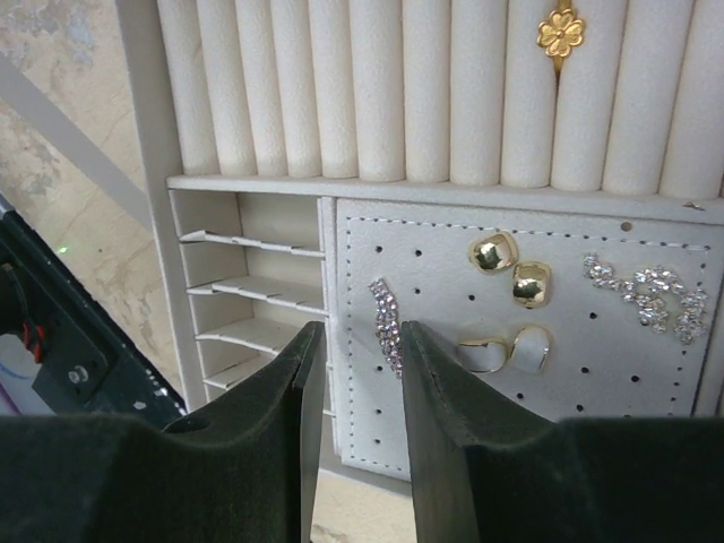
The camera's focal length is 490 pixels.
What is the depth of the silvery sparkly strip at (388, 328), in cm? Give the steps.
True size ≈ 3.2 cm
Edges: (380, 278), (396, 375)
Apparent size = sqrt((396 - 380)^2 + (375 - 278)^2) = 98 px
Depth = focal length * true size / apparent size = 490 * 3.2 / 98 = 16.0 cm
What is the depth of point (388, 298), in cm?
15.1
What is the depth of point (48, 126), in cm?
13.2
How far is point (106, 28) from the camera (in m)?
0.256
